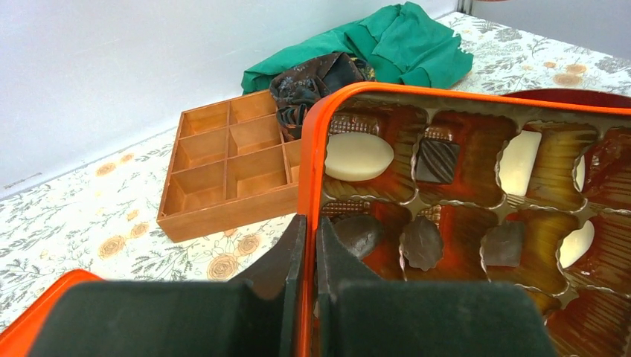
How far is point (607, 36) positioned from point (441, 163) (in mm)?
689

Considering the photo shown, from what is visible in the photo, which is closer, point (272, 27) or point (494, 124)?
point (494, 124)

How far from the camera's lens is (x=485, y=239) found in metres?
0.170

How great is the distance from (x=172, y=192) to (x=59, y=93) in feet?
0.997

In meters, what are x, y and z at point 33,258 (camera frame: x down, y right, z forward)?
(0.110, -0.407, 0.454)

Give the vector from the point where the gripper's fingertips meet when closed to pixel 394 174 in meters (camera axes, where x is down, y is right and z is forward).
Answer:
(-0.023, 0.041, 0.013)

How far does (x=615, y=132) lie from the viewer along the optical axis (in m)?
0.159

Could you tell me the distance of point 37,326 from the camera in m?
0.369

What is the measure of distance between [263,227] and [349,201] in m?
0.277

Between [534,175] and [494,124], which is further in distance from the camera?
[534,175]

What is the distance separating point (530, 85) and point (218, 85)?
57.6cm

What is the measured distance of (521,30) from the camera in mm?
728

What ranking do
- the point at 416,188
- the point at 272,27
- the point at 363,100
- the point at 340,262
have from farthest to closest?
the point at 272,27
the point at 416,188
the point at 363,100
the point at 340,262

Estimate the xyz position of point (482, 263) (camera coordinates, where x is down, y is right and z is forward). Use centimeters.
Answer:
(4.4, 8.9, 17.1)

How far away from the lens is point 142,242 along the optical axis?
0.439m

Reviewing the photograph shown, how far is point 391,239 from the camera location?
0.552 ft

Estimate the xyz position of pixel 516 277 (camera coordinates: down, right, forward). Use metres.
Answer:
(0.054, 0.113, 0.179)

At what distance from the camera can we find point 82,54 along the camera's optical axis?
20.57 inches

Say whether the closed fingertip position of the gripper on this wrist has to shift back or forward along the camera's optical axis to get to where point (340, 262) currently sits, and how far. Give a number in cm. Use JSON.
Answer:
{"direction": "back", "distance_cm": 6.0}

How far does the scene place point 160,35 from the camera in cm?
55.7

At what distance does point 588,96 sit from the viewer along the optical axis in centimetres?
45.5

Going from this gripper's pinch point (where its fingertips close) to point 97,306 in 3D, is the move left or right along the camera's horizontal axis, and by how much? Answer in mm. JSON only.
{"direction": "left", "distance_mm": 20}

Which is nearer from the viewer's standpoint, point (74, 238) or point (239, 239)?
point (239, 239)

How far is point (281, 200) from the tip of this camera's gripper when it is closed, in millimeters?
262

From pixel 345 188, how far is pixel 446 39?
534mm

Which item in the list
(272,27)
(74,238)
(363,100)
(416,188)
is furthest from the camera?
(272,27)

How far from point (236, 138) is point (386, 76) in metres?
0.276
